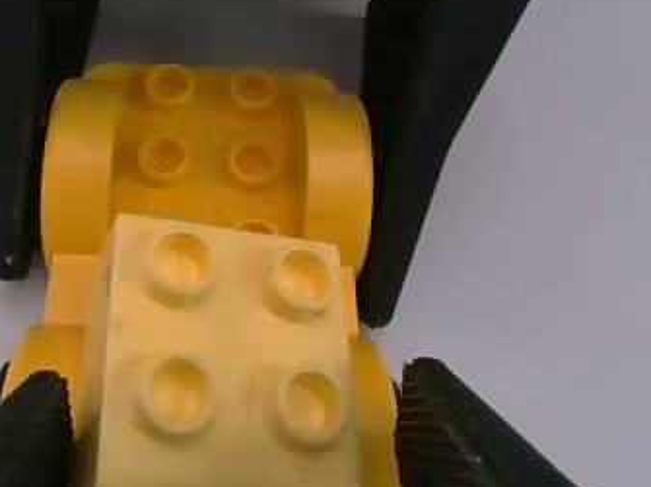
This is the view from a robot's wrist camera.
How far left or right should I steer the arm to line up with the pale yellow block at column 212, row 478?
Probably 0.3 centimeters to the left.

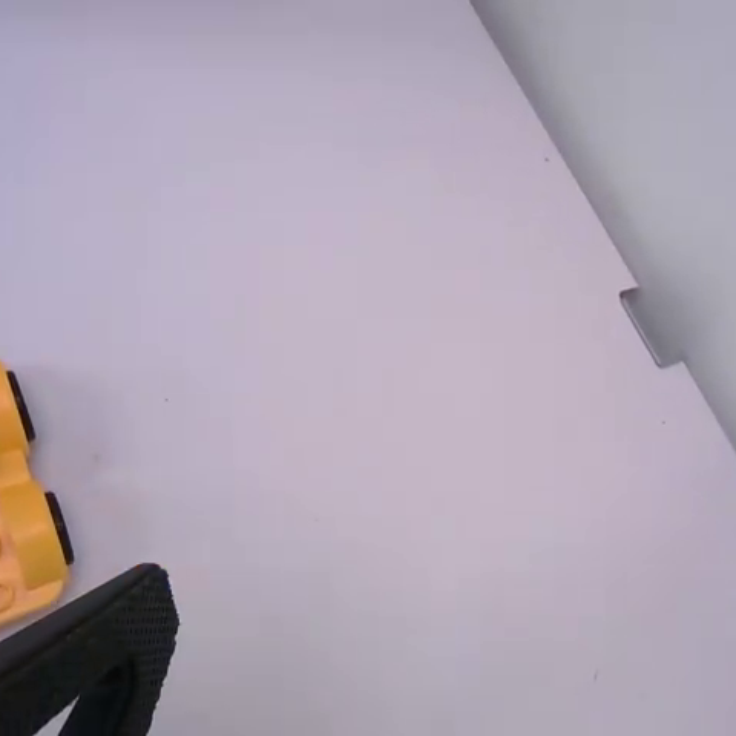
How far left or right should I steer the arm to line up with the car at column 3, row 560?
Probably 14.6 centimeters to the left.

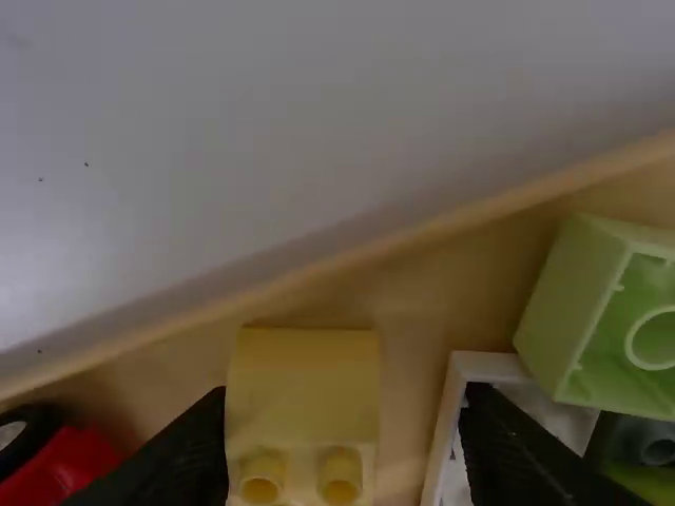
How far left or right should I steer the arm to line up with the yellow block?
Probably 0.8 centimeters to the left.

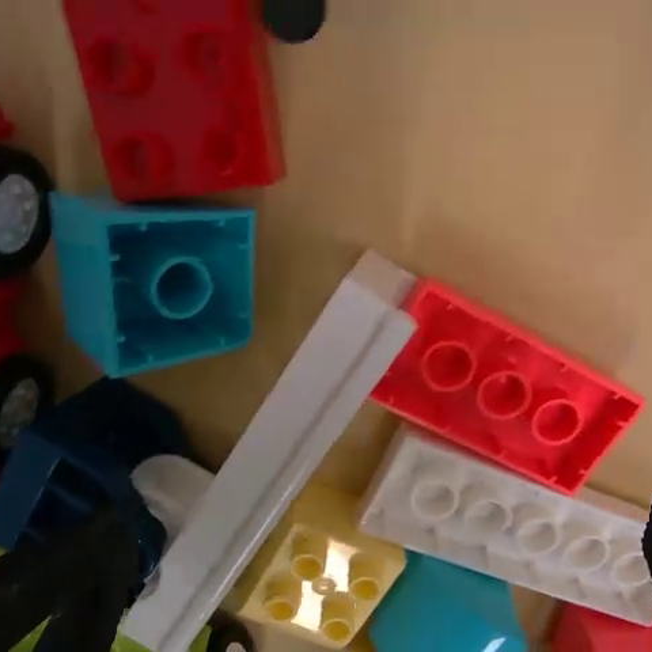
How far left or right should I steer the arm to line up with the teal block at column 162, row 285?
Probably 4.9 centimeters to the left.

